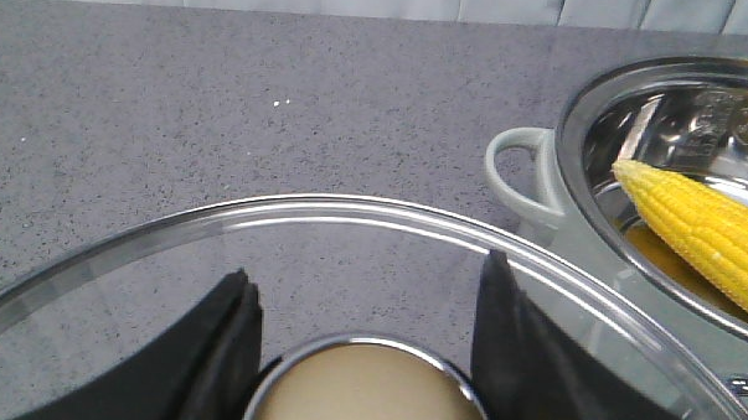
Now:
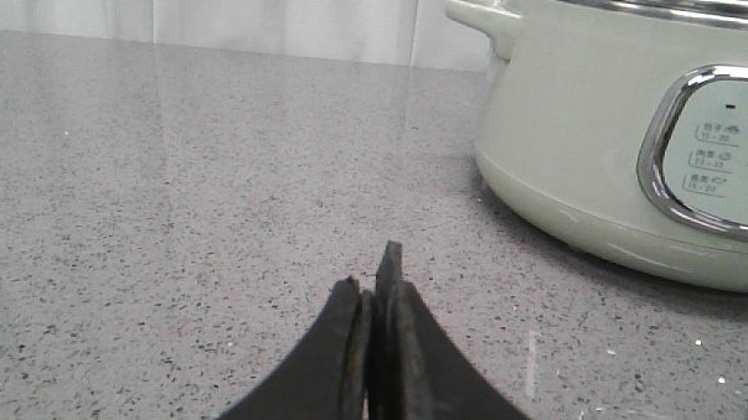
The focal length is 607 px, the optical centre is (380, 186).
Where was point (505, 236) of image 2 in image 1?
hidden
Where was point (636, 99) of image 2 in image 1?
hidden
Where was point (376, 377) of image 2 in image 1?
on the gripper
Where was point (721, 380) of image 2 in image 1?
out of view
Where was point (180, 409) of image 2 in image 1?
out of view
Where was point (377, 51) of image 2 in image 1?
[421, 6]
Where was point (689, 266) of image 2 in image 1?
out of view
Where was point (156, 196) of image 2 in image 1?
hidden
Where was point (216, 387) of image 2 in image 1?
out of view
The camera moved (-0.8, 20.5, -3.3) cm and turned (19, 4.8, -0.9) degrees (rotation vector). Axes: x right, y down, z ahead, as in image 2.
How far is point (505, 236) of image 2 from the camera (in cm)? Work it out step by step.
Match in image 1: hidden, so can't triangulate
Depth ~ 34.5 cm
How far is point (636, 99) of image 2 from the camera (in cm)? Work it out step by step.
Match in image 1: hidden, so can't triangulate
Depth ~ 26.9 cm
